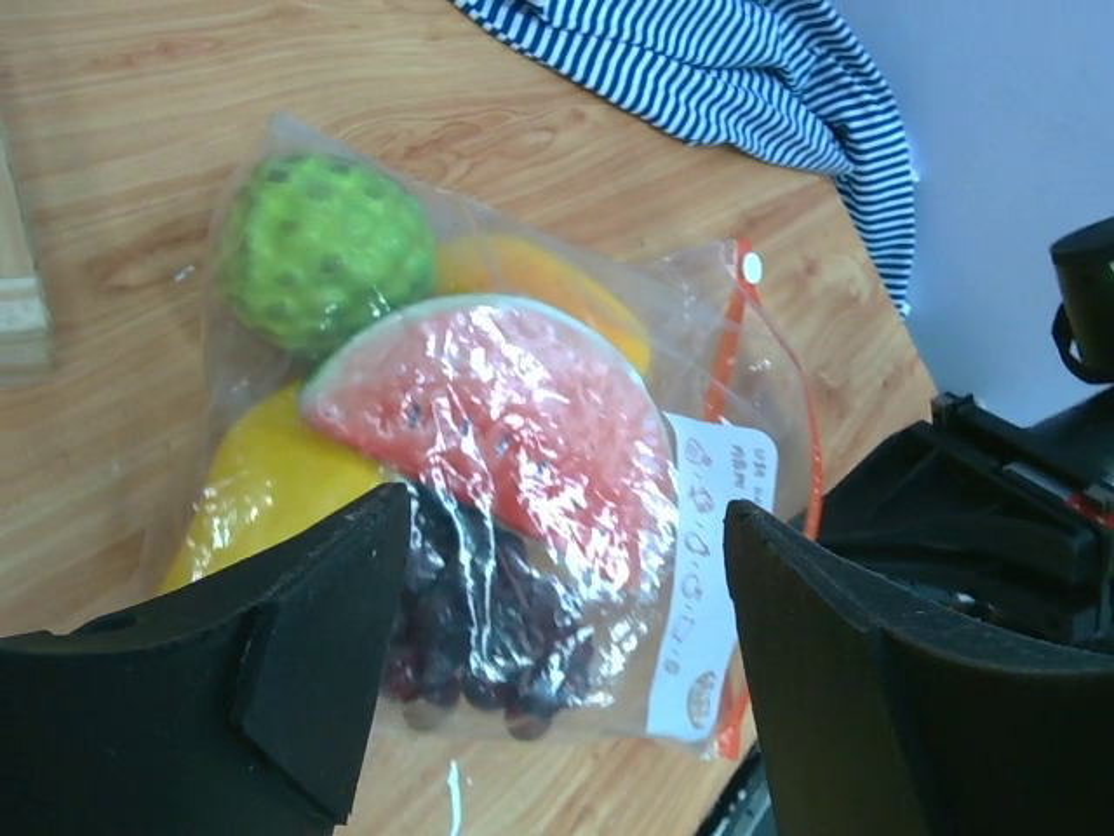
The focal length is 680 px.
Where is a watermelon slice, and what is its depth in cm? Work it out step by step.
Position in the image: (493, 399)
Edge pixels: (367, 329), (674, 504)
Apparent span = √((674 - 367)² + (504 - 329)²) = 353 px
True span ≈ 12.9 cm
Distance = focal length · true span / apparent span = 680 · 12.9 / 353 = 24.8 cm
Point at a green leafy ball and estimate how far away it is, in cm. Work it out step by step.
Position in the image: (326, 242)
Edge pixels: (226, 297), (405, 193)
Apparent span = √((405 - 226)² + (297 - 193)²) = 207 px
True span ≈ 7.4 cm
Distance = focal length · true span / apparent span = 680 · 7.4 / 207 = 24.3 cm
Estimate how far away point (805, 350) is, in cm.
51.1
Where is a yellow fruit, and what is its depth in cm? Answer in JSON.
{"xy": [281, 474], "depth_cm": 21.7}
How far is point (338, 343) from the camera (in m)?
0.238
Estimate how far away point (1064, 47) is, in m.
0.511
